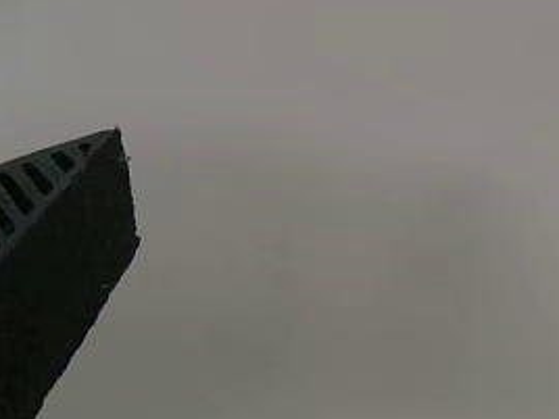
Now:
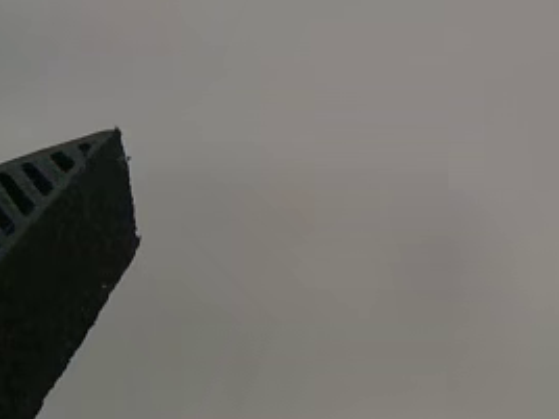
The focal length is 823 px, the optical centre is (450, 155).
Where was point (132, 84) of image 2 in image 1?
out of view
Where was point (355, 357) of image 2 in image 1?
[408, 218]
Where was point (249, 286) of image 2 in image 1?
[297, 153]
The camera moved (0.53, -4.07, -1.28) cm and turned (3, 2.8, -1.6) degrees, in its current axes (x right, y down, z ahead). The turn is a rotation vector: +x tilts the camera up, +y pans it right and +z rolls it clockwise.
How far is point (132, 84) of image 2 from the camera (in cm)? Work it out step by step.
Same point in image 1: out of view, so can't triangulate
Depth by eye: about 41.4 cm
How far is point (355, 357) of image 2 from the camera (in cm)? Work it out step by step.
Same point in image 1: (408, 218)
Lens distortion: small
Corrected for the turn = (408, 218) rotated by (-3, -2.8, 1.6) degrees = (365, 260)
Parallax in y = 260 - 357 = -97 px
Pixels from centre = 260 - 155 = 105 px
Depth = (focal length * move down - pixels from centre * move ahead) / parallax = (823 * (-4.07) - 105 * (-1.28)) / (-97) = (-3349.61 - (-134.4)) / (-97) = -3215.21 / (-97) = 33.1 cm
